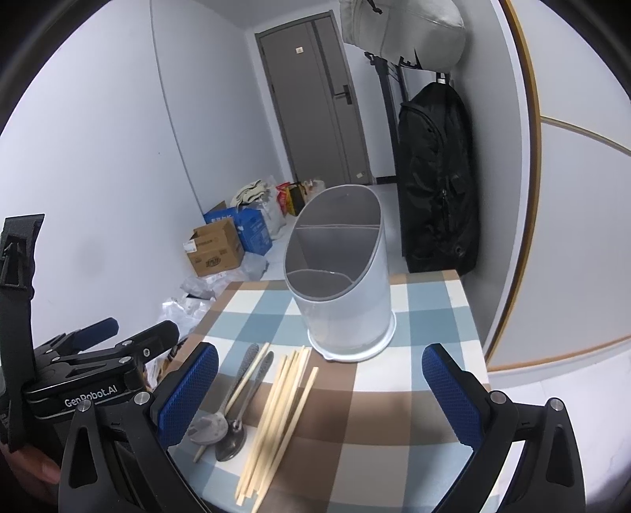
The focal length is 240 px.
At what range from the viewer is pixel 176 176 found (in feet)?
3.577

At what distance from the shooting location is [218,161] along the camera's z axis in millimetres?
1447

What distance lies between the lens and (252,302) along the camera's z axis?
41.9cm

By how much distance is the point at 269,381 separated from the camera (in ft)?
0.893

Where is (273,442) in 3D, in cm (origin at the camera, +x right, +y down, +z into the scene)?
(-5.1, 17.4, 20.0)

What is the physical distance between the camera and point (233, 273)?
3.798 feet

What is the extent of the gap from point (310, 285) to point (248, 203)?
4.479 feet

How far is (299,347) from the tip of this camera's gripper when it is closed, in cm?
19.6

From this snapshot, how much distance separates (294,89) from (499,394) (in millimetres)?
2704

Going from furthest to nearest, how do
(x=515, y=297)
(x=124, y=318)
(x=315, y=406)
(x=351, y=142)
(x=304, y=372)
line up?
(x=351, y=142) > (x=124, y=318) > (x=515, y=297) > (x=304, y=372) > (x=315, y=406)

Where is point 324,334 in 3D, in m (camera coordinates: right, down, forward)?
(0.002, 0.066, 0.256)

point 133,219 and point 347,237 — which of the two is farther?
point 133,219

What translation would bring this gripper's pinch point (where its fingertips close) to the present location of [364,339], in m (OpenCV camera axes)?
(0.044, 0.036, 0.127)

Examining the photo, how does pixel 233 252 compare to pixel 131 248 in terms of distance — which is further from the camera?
pixel 233 252

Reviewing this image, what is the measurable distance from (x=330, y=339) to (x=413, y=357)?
0.100m

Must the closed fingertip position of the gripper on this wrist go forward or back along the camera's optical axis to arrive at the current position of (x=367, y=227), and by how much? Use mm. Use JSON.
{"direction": "forward", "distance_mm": 104}

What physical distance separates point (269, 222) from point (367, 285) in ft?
4.840

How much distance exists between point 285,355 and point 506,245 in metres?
0.382

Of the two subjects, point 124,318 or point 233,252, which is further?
point 233,252

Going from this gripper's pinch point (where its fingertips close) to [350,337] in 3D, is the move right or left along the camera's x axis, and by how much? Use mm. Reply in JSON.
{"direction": "right", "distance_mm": 28}

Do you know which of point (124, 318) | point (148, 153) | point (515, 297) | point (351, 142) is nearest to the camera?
point (515, 297)

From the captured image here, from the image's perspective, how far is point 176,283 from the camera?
110.2 cm

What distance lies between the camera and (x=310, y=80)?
1.855 meters

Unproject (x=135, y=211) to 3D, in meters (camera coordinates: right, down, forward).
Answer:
(-0.868, -0.285, 0.850)

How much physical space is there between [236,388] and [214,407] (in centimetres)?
3.9

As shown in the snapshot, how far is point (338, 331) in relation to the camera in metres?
0.245

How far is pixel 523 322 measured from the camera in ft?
1.185
